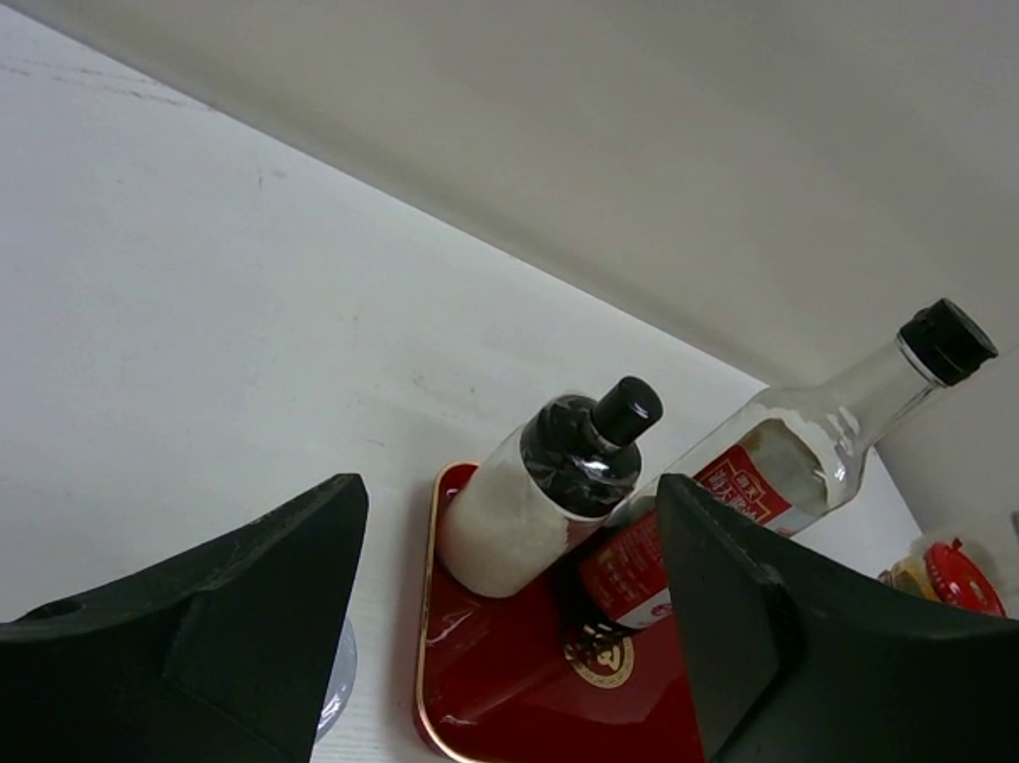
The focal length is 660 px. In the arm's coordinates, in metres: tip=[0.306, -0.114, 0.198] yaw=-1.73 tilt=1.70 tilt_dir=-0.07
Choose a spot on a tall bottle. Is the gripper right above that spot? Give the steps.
Tall bottle: at (784, 461)
Going straight down, the gripper lands at: (246, 757)
Error right in the picture ~ 0.150 m
Error up in the picture ~ 0.104 m
Picture right, in the arm's axes = (cos(yaw), sin(yaw)) = (cos(-1.73), sin(-1.73)) = (-0.159, -0.987)
Picture up, in the arm's axes = (-sin(yaw), cos(yaw)) = (0.987, -0.159)
Move = error right * picture right + error up * picture up = 0.150 * (-0.159, -0.987) + 0.104 * (0.987, -0.159) = (0.079, -0.165) m
New position = tip + move = (0.306, -0.114) + (0.079, -0.165) = (0.385, -0.279) m
Length of the move = sqrt(0.079**2 + (-0.165)**2) = 0.183 m
Lined up (within 0.02 m)? 0.183 >= 0.02, so no
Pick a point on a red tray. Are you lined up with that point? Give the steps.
Red tray: at (501, 702)
Going straight down, the gripper lands at: (246, 757)
Error right in the picture ~ 0.111 m
Error up in the picture ~ 0.050 m
Picture right, in the arm's axes = (cos(yaw), sin(yaw)) = (cos(-1.73), sin(-1.73)) = (-0.159, -0.987)
Picture up, in the arm's axes = (-sin(yaw), cos(yaw)) = (0.987, -0.159)
Move = error right * picture right + error up * picture up = 0.111 * (-0.159, -0.987) + 0.050 * (0.987, -0.159) = (0.032, -0.118) m
New position = tip + move = (0.306, -0.114) + (0.032, -0.118) = (0.338, -0.232) m
Length of the move = sqrt(0.032**2 + (-0.118)**2) = 0.122 m
Lined up (within 0.02 m)? 0.122 >= 0.02, so no
